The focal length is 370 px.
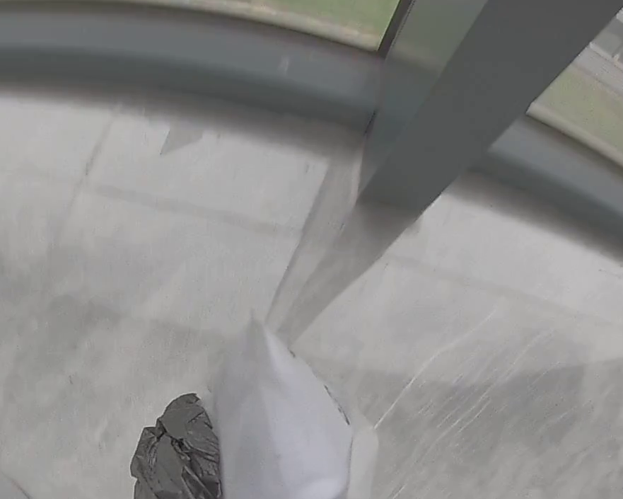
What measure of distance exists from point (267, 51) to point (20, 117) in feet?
0.907

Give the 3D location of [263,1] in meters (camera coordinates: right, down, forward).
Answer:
(-0.044, -0.259, 0.346)

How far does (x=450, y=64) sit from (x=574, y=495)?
0.430 meters

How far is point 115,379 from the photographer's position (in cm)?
25.6

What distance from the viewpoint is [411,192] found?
0.332 meters

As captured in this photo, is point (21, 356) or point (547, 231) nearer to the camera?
point (21, 356)

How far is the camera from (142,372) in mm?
264

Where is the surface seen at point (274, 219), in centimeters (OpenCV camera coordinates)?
(-3.4, -2.8, 33.6)

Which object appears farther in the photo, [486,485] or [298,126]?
[298,126]

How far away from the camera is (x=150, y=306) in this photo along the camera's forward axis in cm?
28.4

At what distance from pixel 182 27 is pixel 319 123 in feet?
0.579

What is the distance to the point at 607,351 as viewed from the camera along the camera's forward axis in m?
0.372

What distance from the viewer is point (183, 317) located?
287 mm

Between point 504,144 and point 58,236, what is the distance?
459 millimetres

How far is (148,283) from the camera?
0.291 metres

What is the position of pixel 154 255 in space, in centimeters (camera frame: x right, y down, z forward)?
(-13.5, 0.3, 30.0)

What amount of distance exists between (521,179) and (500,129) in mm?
185

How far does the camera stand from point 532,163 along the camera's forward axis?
37.8 centimetres

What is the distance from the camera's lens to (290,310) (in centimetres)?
30.9

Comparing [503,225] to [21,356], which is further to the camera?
[503,225]

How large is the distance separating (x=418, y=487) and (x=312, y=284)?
20.2 cm
